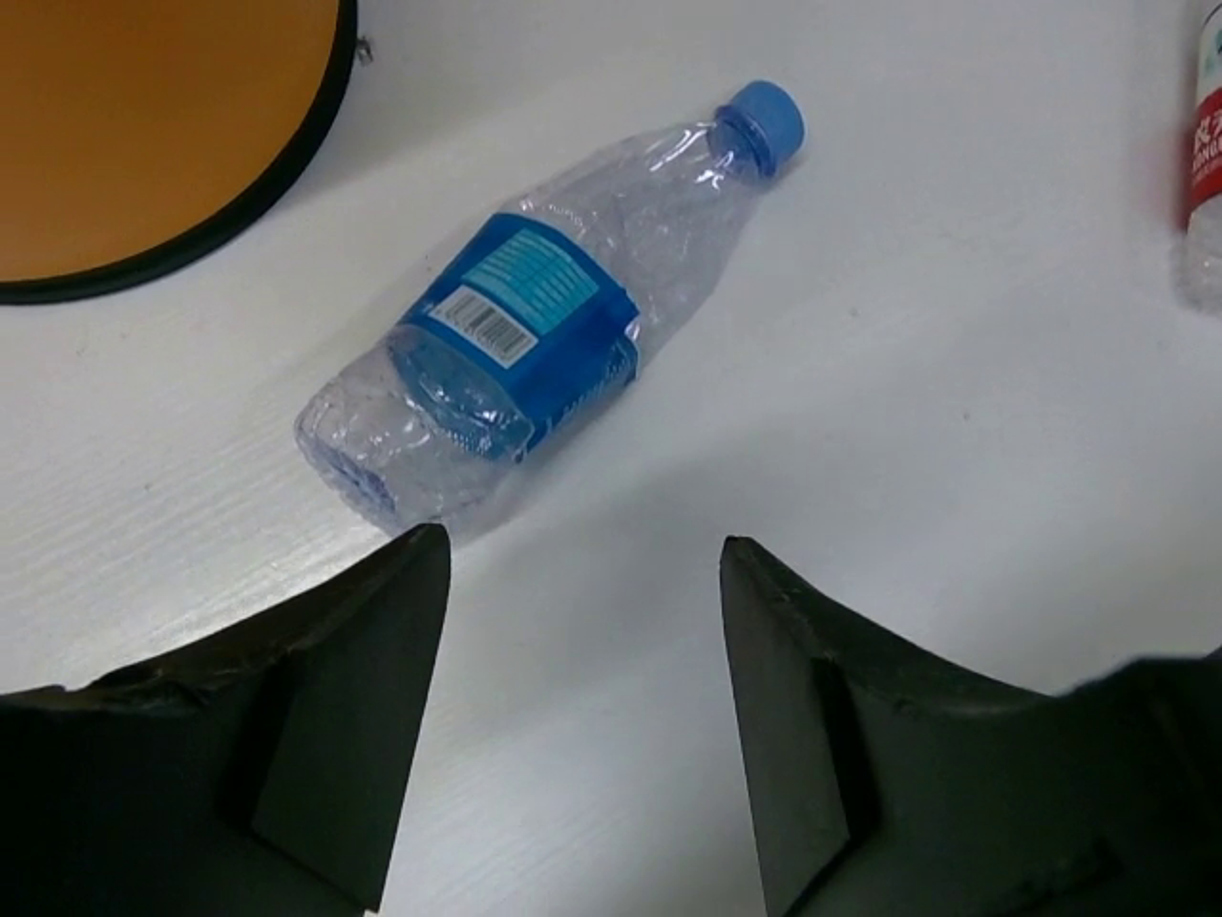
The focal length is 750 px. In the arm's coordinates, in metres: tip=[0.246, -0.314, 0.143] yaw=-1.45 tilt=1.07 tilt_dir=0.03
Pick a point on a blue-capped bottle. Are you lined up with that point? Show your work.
Blue-capped bottle: at (583, 276)
Where the gripper would land, going straight down: (537, 572)
Offset right in the image ≈ 0.010 m
Offset up in the image ≈ 0.097 m
Image right, in the arm's axes = (cos(yaw), sin(yaw)) = (cos(-1.45), sin(-1.45)) = (0.121, -0.993)
Image up, in the arm's axes = (-sin(yaw), cos(yaw)) = (0.993, 0.121)
Move = offset right * image right + offset up * image up = 0.010 * (0.121, -0.993) + 0.097 * (0.993, 0.121) = (0.098, 0.002) m
New position = tip + move = (0.246, -0.314) + (0.098, 0.002) = (0.344, -0.312) m
Distance to move = sqrt(0.098^2 + 0.002^2) = 0.098 m
Lined up (within 0.02 m)? 0.098 >= 0.02, so no
